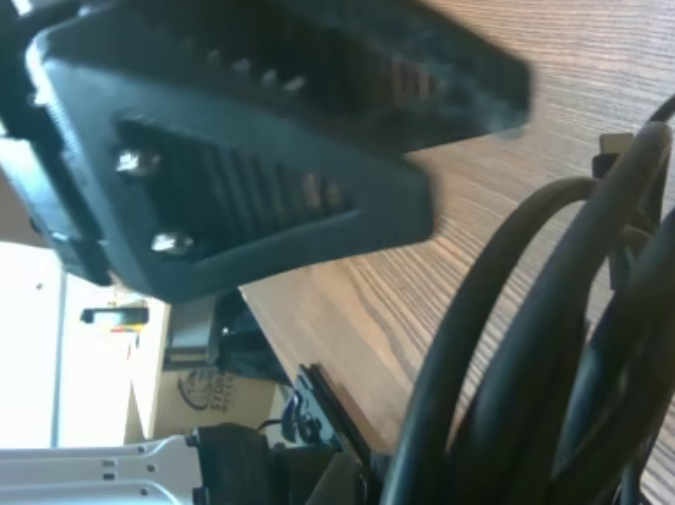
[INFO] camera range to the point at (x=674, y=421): 26.6 centimeters.
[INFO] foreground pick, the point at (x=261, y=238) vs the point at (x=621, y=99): The point at (x=261, y=238).
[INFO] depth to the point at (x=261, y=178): 11.4 centimeters.
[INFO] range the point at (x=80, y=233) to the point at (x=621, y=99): 28.7 centimeters.
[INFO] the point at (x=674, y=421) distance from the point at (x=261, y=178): 25.4 centimeters.
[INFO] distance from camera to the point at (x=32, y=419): 265.1 centimeters.
